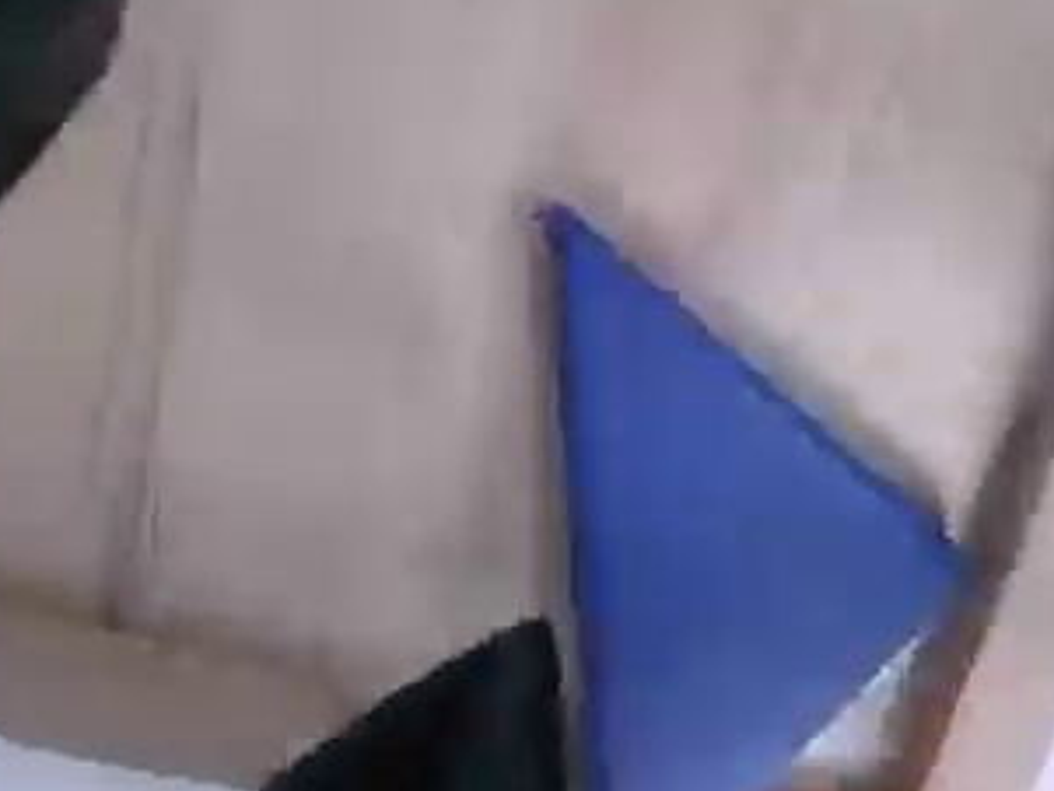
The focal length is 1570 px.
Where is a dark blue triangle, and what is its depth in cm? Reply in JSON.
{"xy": [712, 547], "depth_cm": 13.5}
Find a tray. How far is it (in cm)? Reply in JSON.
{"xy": [379, 75], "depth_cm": 12.8}
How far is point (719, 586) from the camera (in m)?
0.136
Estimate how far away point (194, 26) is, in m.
0.127
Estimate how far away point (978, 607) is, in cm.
14.9
